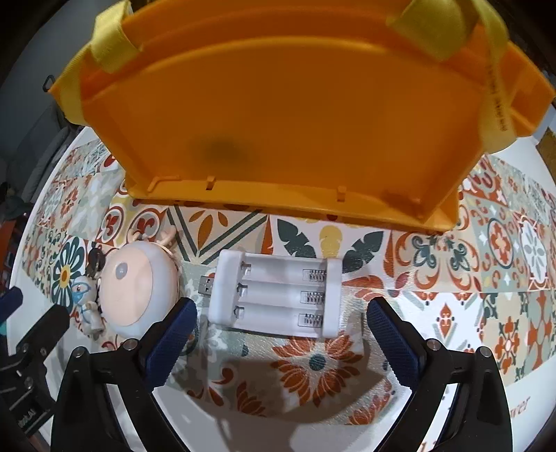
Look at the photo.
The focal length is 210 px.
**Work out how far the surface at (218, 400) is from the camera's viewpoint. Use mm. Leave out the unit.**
104

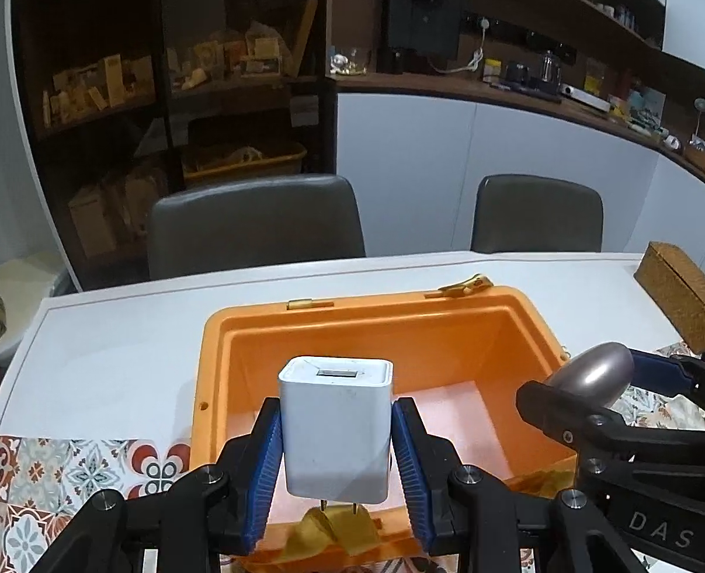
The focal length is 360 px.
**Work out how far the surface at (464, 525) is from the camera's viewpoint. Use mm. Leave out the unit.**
63

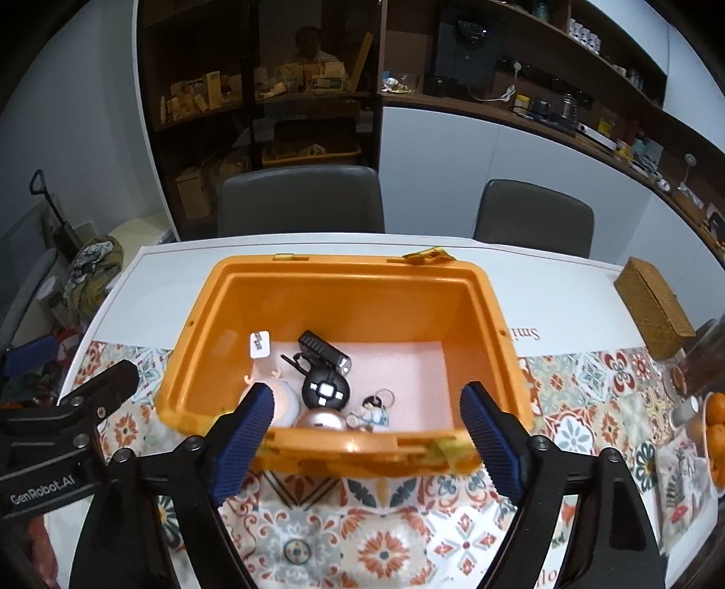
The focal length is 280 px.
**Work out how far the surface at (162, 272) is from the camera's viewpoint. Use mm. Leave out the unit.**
484

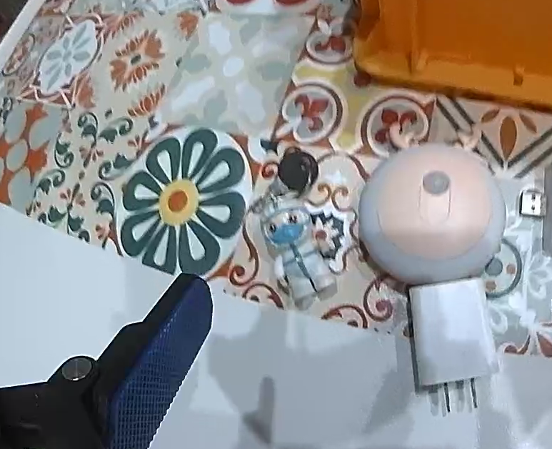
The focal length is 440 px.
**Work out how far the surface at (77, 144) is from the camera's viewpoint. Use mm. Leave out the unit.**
311

